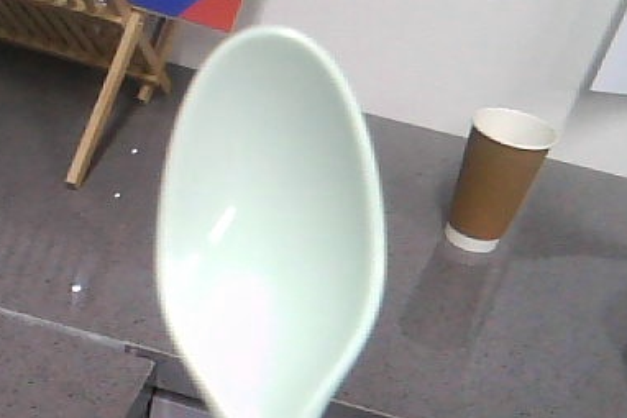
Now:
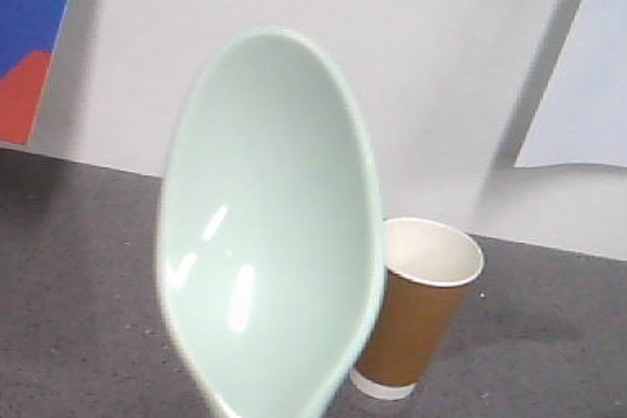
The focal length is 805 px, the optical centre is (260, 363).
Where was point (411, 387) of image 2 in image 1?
[493, 243]
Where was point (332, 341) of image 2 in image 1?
moved
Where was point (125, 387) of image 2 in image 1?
hidden
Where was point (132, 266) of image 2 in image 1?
hidden
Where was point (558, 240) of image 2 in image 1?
out of view
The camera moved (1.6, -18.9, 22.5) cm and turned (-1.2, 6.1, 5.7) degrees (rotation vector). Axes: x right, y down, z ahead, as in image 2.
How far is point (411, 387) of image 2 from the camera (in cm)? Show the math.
In image 1: (493, 243)
Lens distortion: small
Without the rotation = (493, 243) rotated by (1.2, -6.1, -5.7) degrees = (390, 211)
Parallax in y = 211 - 387 = -176 px
Pixels from centre = 211 - 363 = -152 px
Depth = (focal length * move down - pixels from centre * move ahead) / parallax = (805 * (-18.9) - (-152) * 22.5) / (-176) = (-15214.5 - (-3420)) / (-176) = -11794.5 / (-176) = 67.0 cm
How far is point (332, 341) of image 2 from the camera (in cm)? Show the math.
In image 1: it moved, so can't triangulate
Depth: about 13.8 cm
